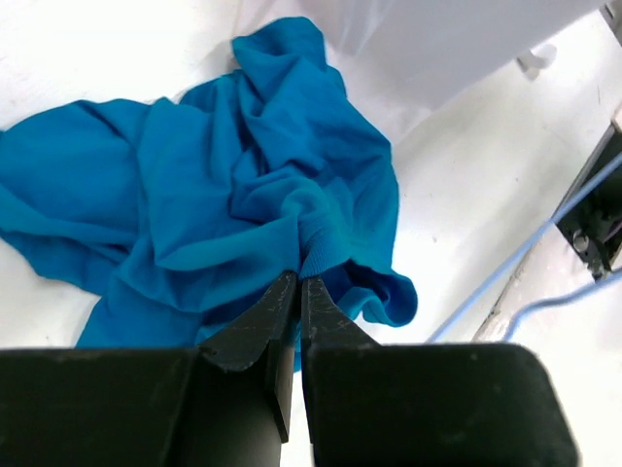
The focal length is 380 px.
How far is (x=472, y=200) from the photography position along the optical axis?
0.445 m

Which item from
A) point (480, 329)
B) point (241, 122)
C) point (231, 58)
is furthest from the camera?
point (480, 329)

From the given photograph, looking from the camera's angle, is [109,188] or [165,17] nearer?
[109,188]

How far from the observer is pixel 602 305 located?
0.515m

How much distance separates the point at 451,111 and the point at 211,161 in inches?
11.73

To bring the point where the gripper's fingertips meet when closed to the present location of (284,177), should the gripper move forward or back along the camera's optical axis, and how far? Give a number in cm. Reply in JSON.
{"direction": "forward", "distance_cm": 15.4}

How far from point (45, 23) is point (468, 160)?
42.8cm

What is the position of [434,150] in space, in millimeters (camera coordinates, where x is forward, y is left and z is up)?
(428, -137, 100)

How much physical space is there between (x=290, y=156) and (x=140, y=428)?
0.947 ft

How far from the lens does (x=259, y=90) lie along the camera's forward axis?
12.07 inches

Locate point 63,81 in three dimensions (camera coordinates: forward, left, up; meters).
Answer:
(0.299, 0.199, 0.125)

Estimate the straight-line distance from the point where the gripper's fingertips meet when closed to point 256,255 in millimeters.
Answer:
76

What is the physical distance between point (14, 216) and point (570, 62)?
660mm

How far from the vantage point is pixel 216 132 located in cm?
28.3

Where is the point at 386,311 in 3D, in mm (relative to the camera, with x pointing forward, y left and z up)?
(336, -64, -64)

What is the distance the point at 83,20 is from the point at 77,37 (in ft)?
0.049

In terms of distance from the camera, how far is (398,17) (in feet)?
1.123

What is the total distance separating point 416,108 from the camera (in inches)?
16.37

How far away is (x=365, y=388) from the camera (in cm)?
3.1

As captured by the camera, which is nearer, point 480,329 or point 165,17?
point 165,17

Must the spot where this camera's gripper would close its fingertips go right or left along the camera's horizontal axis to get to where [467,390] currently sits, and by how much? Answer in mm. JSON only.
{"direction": "right", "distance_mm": 18}

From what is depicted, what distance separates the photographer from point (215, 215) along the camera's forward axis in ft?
0.897

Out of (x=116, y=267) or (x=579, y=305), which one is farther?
(x=579, y=305)

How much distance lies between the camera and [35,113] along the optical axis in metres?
0.291

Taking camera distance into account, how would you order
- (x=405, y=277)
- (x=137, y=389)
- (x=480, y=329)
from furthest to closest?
(x=480, y=329), (x=405, y=277), (x=137, y=389)

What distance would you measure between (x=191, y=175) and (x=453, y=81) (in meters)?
0.267

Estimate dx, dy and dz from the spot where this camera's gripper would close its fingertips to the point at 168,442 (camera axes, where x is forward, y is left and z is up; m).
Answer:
(-0.117, 0.007, -0.001)
